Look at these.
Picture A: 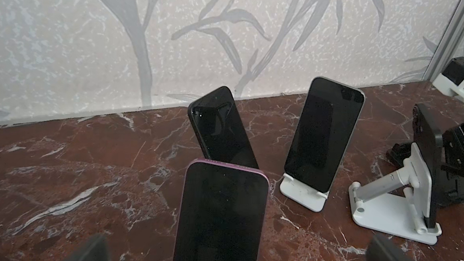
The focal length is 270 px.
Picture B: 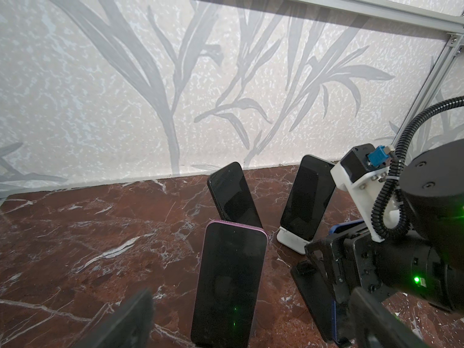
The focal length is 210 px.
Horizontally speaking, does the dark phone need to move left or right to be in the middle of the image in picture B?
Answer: Left.
